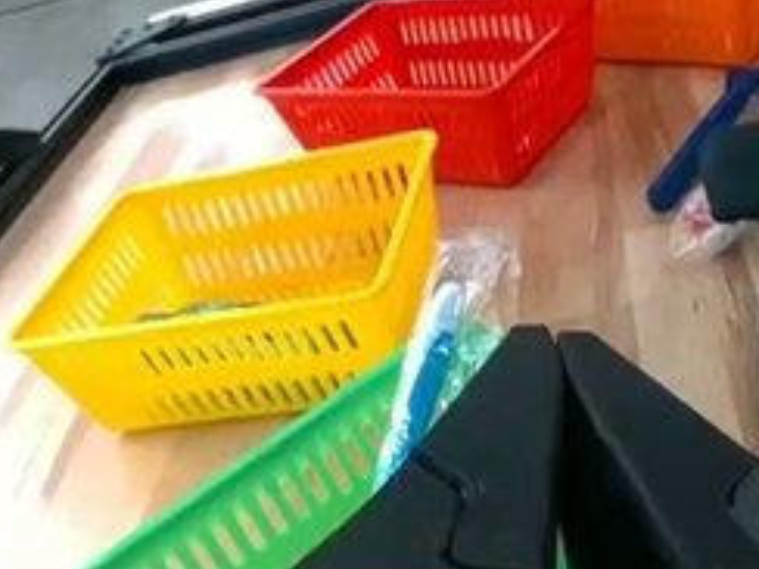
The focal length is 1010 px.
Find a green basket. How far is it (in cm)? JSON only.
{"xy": [250, 523], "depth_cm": 26.5}
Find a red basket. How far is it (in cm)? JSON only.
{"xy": [465, 66], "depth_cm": 55.7}
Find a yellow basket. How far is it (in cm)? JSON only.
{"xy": [181, 321], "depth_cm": 34.4}
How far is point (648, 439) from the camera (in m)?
0.08
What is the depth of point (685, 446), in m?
0.08
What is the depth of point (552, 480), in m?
0.07
